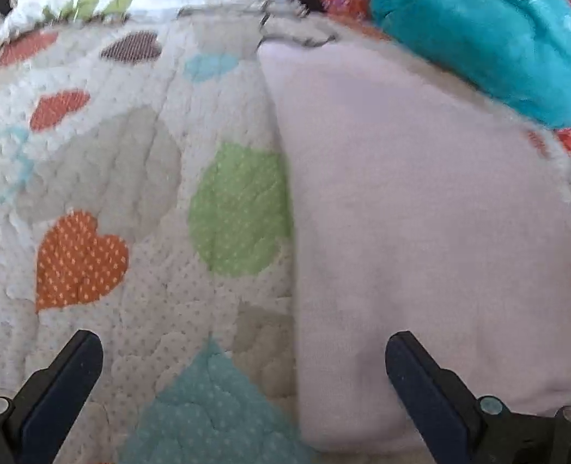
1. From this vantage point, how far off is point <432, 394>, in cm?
7.8
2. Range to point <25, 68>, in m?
0.257
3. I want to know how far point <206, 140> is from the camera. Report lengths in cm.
21.9
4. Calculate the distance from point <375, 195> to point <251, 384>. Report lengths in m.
0.099
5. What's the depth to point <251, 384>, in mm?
130
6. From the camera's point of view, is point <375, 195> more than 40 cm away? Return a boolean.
false
